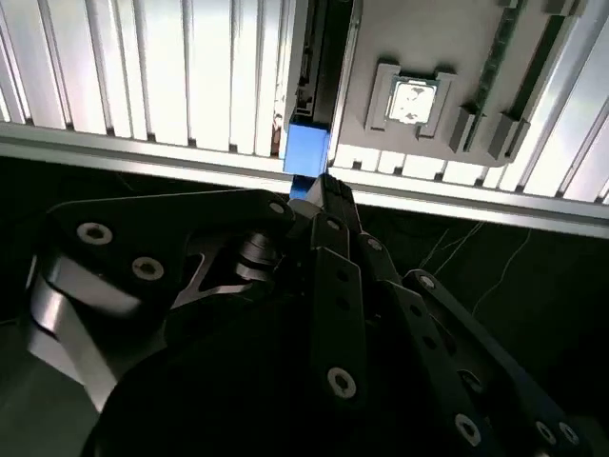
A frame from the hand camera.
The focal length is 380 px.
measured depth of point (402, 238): 55 in
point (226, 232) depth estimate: 4 in
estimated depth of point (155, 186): 53 in
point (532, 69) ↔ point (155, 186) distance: 50 in
